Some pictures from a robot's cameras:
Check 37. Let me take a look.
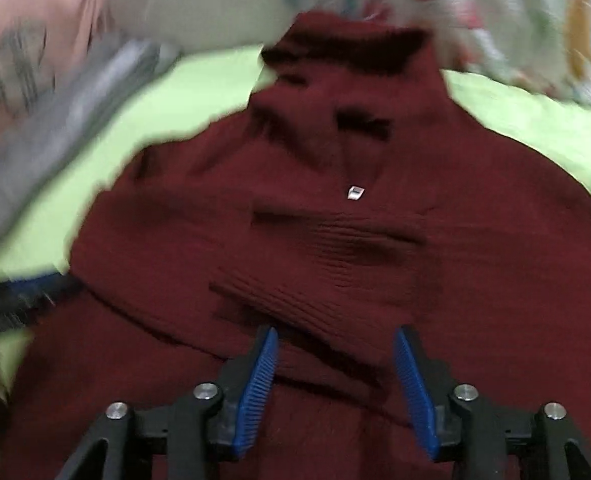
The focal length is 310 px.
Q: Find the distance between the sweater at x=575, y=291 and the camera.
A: approx. 13.6 centimetres
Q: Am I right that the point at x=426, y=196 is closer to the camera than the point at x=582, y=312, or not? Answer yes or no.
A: no
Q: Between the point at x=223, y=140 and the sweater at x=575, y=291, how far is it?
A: approx. 31.2 centimetres
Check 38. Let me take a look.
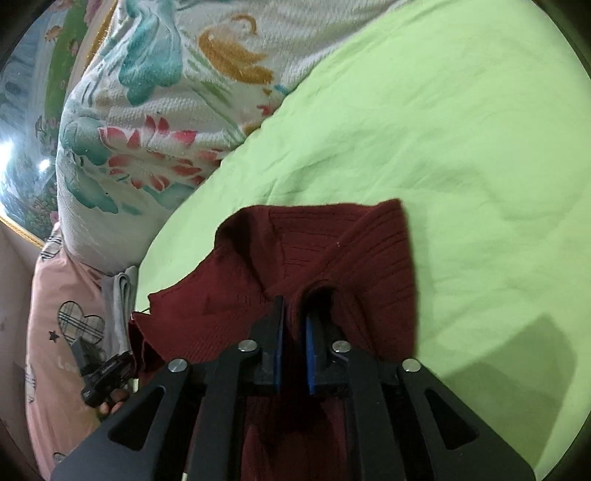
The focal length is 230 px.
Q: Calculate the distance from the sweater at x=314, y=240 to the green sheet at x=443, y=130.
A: approx. 10.9 centimetres
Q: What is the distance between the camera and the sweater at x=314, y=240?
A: approx. 14.5 centimetres
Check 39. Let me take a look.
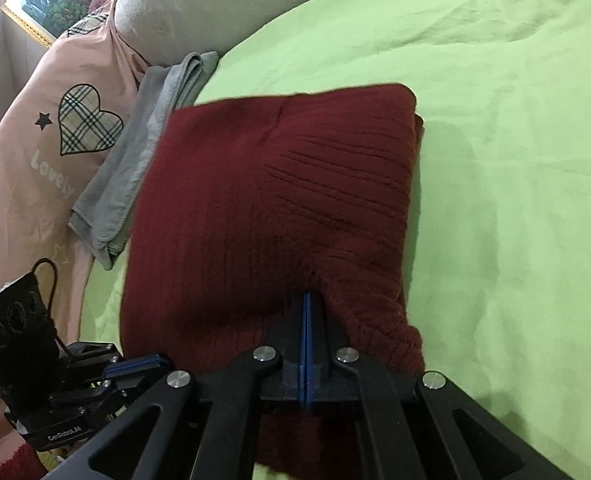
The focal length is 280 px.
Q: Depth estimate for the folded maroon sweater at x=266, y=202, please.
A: approx. 13.4 centimetres
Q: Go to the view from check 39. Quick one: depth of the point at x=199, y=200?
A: approx. 15.3 centimetres
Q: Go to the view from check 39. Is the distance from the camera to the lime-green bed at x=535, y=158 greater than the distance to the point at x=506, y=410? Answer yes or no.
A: yes
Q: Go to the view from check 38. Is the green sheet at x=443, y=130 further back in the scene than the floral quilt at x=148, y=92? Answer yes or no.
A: no
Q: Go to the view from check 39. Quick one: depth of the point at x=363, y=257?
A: approx. 11.7 centimetres
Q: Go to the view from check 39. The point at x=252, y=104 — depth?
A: approx. 19.8 centimetres
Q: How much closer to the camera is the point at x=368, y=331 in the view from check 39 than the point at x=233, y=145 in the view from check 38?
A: 21.3 centimetres
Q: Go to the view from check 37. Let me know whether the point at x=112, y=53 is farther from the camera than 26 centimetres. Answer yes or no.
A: yes
